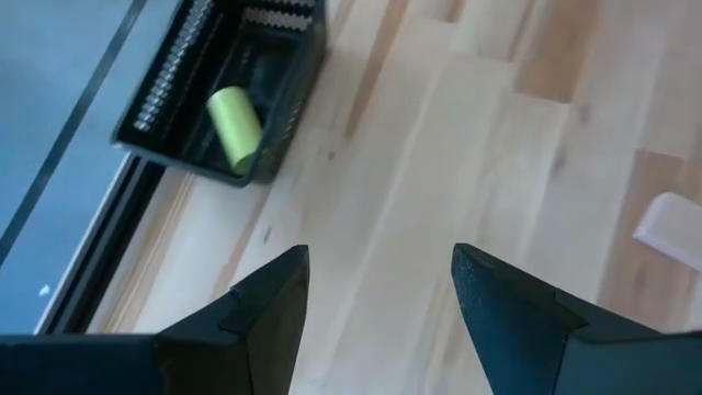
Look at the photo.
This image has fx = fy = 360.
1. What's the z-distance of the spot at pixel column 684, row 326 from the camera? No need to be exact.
8 inches
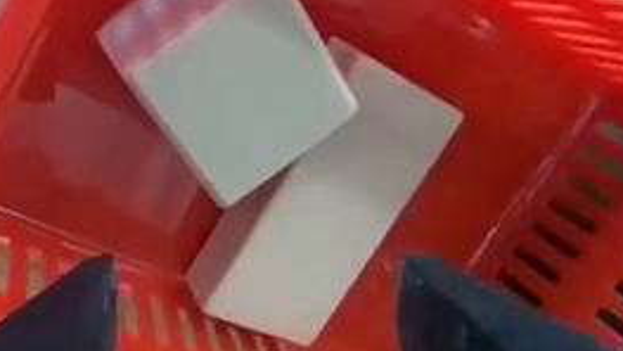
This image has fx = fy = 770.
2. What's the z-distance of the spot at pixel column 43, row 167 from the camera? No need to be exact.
6 inches
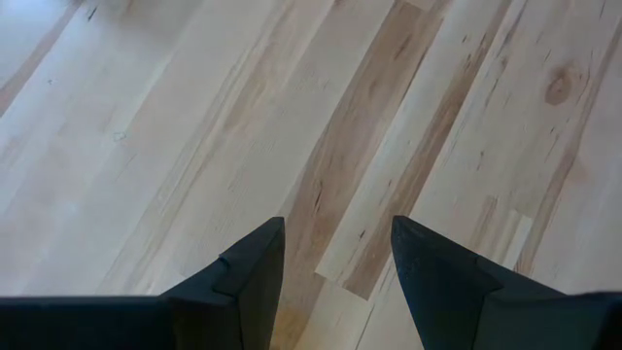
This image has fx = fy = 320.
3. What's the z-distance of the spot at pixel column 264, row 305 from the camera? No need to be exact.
3 inches
